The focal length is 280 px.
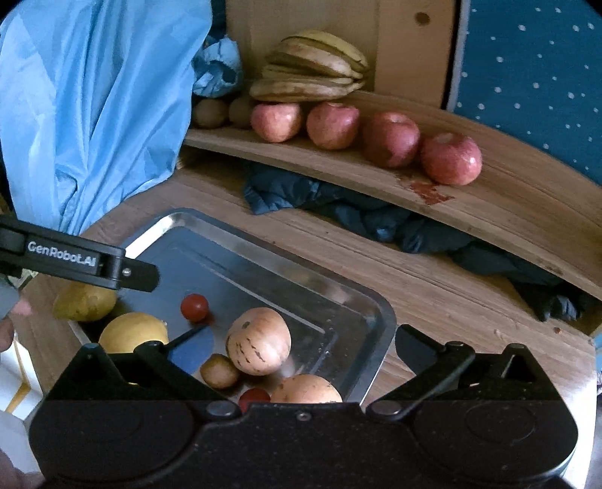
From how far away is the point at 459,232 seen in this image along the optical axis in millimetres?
257

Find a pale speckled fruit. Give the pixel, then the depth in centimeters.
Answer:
[259, 340], 17.8 centimeters

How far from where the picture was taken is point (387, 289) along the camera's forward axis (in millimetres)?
264

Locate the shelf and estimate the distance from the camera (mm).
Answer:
(489, 195), 264 mm

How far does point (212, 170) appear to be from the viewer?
0.43m

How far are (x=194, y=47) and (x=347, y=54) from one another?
0.24 metres

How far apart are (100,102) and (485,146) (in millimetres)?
499

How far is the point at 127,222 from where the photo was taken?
339mm

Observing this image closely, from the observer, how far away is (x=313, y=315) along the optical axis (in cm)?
24.3

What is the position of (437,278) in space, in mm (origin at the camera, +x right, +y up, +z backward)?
(138, -20, -271)

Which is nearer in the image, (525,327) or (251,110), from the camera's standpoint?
(525,327)

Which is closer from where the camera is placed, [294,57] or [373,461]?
[373,461]

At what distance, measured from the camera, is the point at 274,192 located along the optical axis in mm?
335

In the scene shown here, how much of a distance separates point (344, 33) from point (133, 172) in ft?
1.19

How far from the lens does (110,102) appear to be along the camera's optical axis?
0.874ft

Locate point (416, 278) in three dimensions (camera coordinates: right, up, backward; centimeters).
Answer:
(11.4, -2.0, -27.3)

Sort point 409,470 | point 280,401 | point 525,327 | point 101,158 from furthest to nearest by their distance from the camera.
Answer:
point 101,158, point 525,327, point 280,401, point 409,470

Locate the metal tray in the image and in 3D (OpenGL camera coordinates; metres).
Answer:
(158,229), at (-0.182, 0.037, -0.313)

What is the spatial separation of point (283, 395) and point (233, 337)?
53 mm

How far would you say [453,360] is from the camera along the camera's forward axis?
7.7cm
